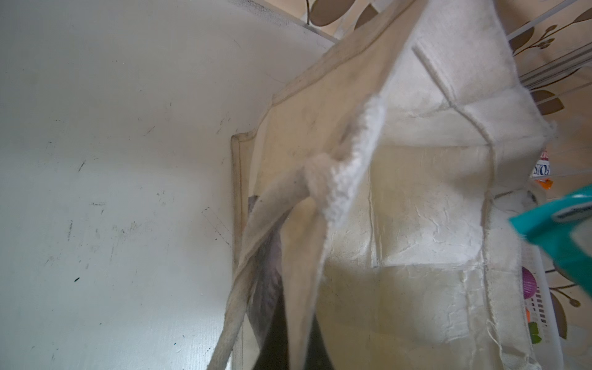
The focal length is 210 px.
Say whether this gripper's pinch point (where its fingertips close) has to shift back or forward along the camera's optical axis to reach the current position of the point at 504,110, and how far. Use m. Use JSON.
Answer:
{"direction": "forward", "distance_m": 0.045}

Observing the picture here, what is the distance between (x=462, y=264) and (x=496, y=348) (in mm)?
81

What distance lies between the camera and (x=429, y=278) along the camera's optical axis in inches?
10.35

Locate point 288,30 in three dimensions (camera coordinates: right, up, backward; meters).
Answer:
(-0.012, 0.302, -0.431)

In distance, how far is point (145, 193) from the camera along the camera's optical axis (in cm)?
26.7

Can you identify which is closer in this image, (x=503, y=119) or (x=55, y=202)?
(x=503, y=119)

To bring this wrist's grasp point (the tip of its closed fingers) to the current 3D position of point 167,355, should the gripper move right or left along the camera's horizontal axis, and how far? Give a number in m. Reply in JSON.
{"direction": "left", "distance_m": 0.151}

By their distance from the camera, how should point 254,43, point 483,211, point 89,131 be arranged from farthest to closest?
point 254,43 > point 89,131 > point 483,211

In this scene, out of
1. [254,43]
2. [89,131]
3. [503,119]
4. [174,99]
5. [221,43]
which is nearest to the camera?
[503,119]

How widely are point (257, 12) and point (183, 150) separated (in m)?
0.307

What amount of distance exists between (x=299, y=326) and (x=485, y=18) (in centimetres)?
14.1

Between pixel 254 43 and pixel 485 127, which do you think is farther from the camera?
pixel 254 43

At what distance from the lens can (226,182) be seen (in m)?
0.315

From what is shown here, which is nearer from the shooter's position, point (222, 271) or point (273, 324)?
point (273, 324)

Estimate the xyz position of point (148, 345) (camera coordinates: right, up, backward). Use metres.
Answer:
(-0.171, -0.176, -0.239)

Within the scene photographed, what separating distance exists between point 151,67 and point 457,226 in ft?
1.473

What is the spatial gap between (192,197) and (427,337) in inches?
13.35

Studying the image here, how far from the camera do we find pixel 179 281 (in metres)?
0.265

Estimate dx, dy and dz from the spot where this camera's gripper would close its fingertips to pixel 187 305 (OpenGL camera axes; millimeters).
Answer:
(-137, -94, -169)

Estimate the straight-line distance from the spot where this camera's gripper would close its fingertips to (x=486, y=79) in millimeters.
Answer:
153

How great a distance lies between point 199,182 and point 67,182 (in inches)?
5.41

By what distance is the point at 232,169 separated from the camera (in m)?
0.323

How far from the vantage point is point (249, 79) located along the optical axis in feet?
1.208

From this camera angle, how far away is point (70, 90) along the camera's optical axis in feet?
0.828

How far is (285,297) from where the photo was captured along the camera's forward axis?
77 mm

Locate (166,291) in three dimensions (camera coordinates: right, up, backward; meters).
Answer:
(-0.160, -0.125, -0.257)

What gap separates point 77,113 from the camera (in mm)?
251
